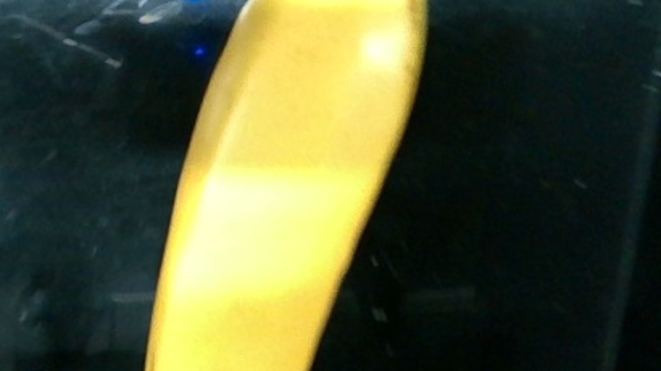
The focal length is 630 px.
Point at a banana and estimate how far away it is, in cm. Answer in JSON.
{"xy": [291, 237], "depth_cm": 11.4}
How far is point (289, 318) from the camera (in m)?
0.119
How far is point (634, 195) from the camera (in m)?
0.157
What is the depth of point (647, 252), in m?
0.157
